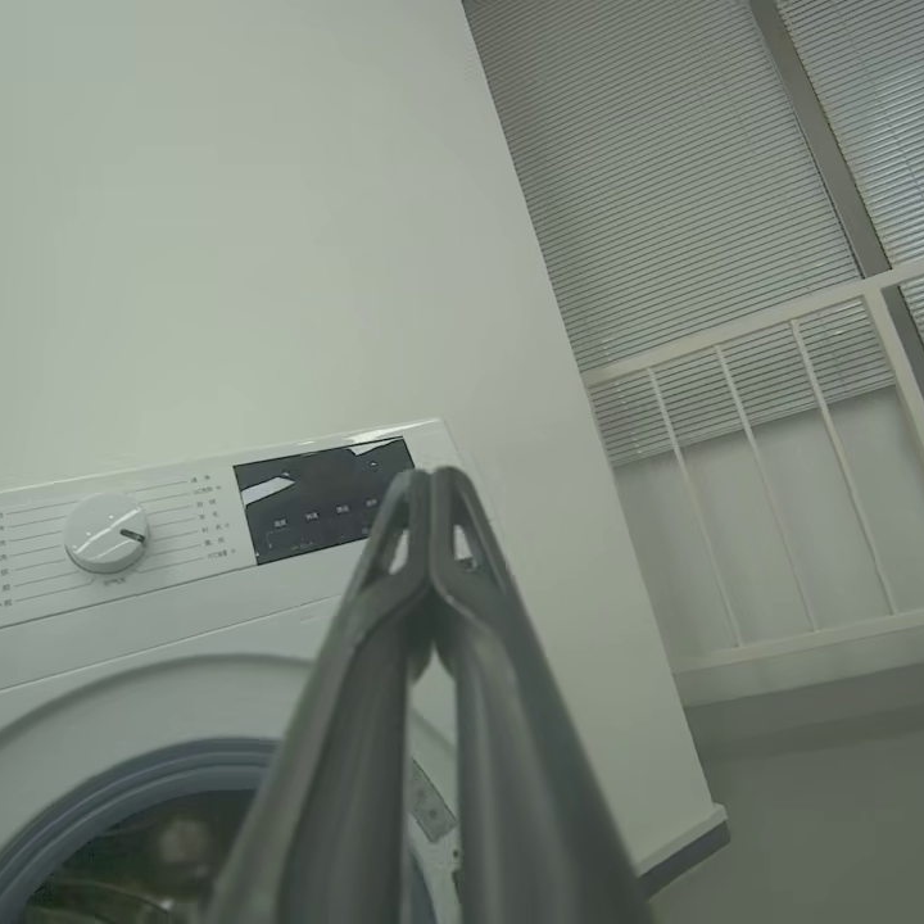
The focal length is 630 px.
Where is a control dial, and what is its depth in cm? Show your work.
Position in the image: (108, 530)
Edge pixels: (106, 494), (106, 573)
Size in pixels = 573 − 494 = 79 px
Physical size ≈ 5.7 cm
Depth = focal length × physical size / size in pixels = 630 × 5.7 / 79 = 45.5 cm
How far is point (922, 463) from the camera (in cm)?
168.7
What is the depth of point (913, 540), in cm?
169.6
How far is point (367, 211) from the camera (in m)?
1.306
